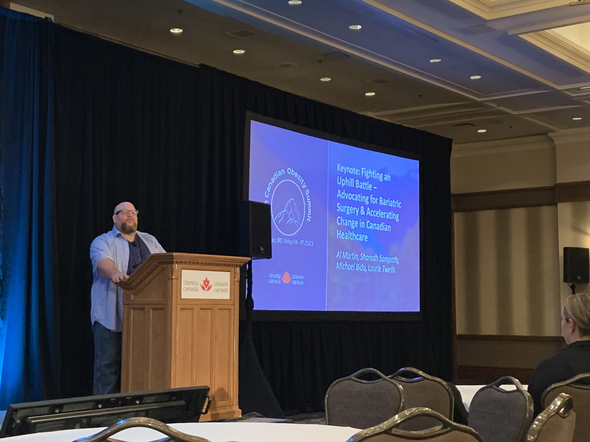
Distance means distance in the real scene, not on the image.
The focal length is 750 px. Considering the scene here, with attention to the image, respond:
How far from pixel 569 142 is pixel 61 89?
689 centimetres

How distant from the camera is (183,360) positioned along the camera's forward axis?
4723mm

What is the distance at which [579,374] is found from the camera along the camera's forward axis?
264 cm

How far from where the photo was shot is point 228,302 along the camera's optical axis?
5.09 metres

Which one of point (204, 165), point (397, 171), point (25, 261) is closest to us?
point (25, 261)

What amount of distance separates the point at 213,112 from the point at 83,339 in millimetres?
2328

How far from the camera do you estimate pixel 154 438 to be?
79.0 inches

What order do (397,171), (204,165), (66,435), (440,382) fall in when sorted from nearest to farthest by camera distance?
(66,435) < (440,382) < (204,165) < (397,171)

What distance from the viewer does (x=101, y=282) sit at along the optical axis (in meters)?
5.23

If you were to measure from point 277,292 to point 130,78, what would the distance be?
2.36 metres

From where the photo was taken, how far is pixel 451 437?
1.46m

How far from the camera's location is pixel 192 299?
481cm

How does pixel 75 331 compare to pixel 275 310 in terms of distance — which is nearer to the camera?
pixel 75 331

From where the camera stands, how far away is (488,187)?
10.7m

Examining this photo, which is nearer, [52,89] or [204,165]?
[52,89]

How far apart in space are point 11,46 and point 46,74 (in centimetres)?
31

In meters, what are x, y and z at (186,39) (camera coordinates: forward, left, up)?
(6.69, 0.97, 1.62)

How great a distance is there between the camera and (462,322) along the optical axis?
10.8 meters

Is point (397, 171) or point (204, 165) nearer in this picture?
point (204, 165)

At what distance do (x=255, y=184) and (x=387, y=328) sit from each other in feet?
8.84

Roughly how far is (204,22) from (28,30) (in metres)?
1.45

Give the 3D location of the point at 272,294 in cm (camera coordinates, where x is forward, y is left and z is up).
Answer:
(699, 21, -68)

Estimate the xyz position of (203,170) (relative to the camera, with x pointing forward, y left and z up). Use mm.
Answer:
(6602, 800, 441)
